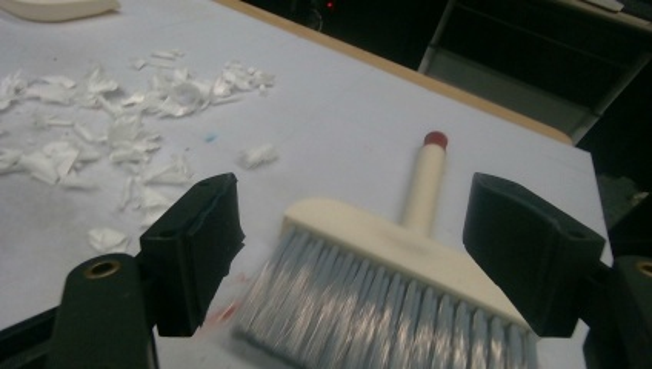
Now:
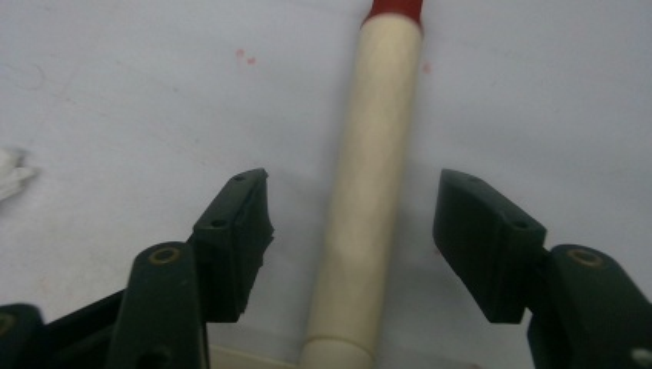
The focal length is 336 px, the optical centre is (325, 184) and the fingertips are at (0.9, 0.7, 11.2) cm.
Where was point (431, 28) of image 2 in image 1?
[448, 156]
